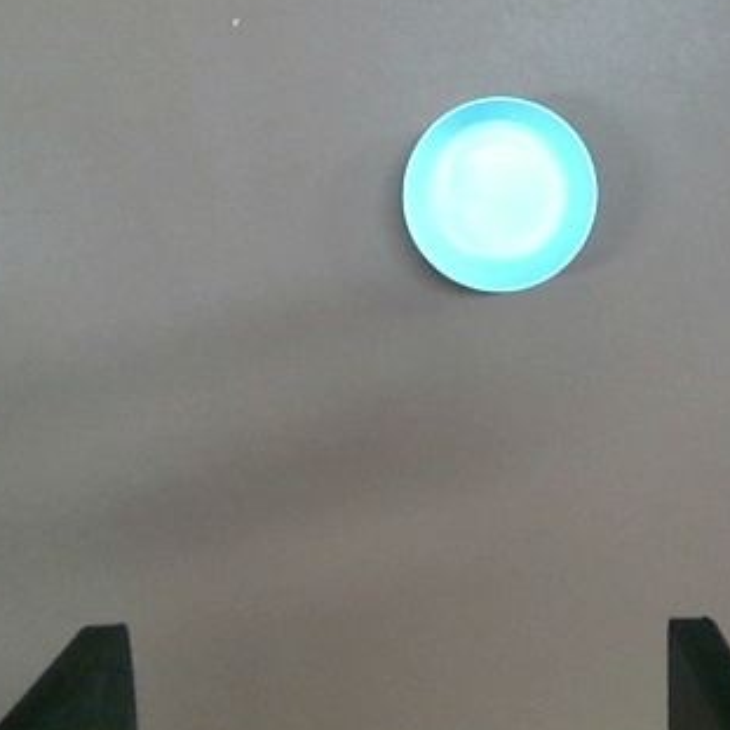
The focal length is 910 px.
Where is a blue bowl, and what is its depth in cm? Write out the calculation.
Position in the image: (501, 193)
Edge pixels: (402, 194), (597, 194)
Size in pixels = 597 − 402 = 195 px
Physical size ≈ 12.5 cm
Depth = focal length × physical size / size in pixels = 910 × 12.5 / 195 = 58.3 cm
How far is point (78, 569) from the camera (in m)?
0.657
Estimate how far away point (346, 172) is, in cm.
60.5
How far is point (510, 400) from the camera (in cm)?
63.3
